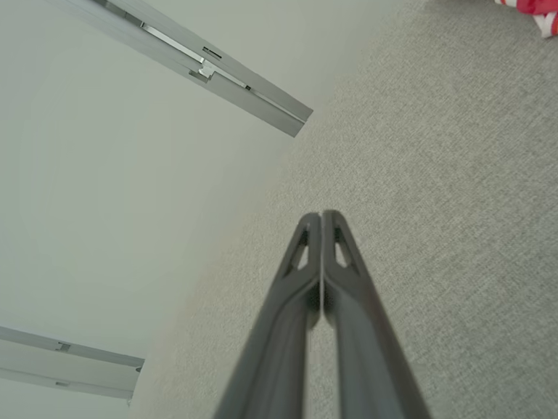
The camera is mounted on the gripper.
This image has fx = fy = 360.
**Which object, the spot at (96,272) or the spot at (10,27), has more distance to the camera? Tell me briefly.**
The spot at (96,272), by depth.

**The spot at (110,229) vs the spot at (296,300): how much deeper into the scene is the first? (in mm) Tell me briefly.**
832 millimeters, approximately.

**Relative to the camera, is the spot at (170,296) nearer than the spot at (398,314)? Answer yes or no.**
No.

**How far does the camera sit from the spot at (247,81)? (in mm) Tell me briefly.**
I'd say 693 millimeters.

